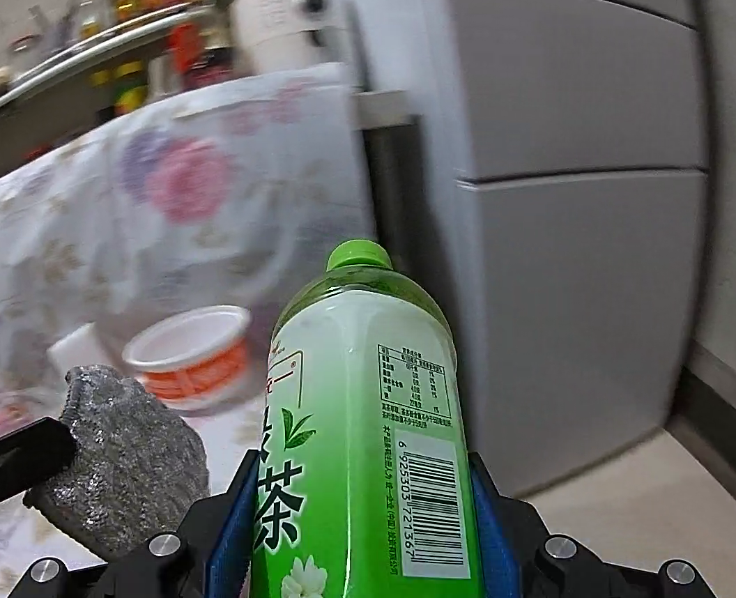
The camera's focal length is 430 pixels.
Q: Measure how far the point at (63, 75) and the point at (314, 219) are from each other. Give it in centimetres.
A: 78.5
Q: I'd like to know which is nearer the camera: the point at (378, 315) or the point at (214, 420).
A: point at (378, 315)
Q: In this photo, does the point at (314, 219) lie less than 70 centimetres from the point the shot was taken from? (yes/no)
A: Yes
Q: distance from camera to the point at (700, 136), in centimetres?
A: 55.1
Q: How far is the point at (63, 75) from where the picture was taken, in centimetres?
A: 69.5
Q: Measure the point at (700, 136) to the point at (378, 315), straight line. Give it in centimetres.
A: 78.2
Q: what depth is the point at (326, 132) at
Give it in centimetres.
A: 47.7
